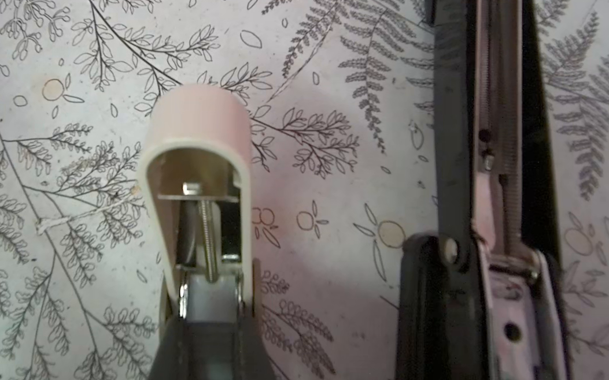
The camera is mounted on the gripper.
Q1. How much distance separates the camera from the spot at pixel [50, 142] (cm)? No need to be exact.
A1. 13 cm

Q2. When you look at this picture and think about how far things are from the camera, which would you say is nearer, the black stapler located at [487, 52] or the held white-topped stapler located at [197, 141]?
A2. the held white-topped stapler

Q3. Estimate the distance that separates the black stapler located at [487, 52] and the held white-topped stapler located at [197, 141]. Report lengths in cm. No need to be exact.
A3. 10 cm

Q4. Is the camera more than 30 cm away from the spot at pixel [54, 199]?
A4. nope

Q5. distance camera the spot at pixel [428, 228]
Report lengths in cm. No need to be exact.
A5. 14 cm

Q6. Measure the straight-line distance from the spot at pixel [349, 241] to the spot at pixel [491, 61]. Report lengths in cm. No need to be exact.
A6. 7 cm

